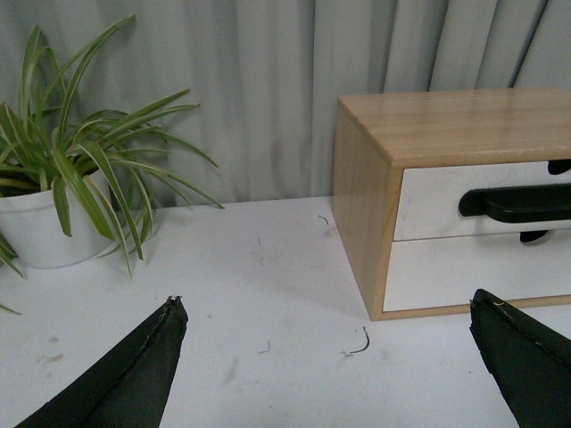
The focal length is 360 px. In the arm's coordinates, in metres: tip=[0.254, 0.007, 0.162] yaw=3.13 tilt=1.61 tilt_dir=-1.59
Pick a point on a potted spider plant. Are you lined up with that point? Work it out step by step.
Potted spider plant: at (62, 192)
Where the gripper would land if it went straight down: below the image
Gap right in the image ≈ -0.268 m
Gap up in the image ≈ 0.306 m
Image right, in the arm's axes = (cos(yaw), sin(yaw)) = (cos(3.13), sin(3.13)) = (-1.000, 0.012)
Image up, in the arm's axes = (-sin(yaw), cos(yaw)) = (-0.012, -1.000)
Move = gap right * image right + gap up * image up = -0.268 * (-1.000, 0.012) + 0.306 * (-0.012, -1.000) = (0.264, -0.309) m
Goal = tip + move = (0.254, 0.007) + (0.264, -0.309) = (0.518, -0.302) m
Length of the move = sqrt(0.264^2 + (-0.309)^2) = 0.406 m
Lined up (within 0.02 m)? 0.406 >= 0.02, so no
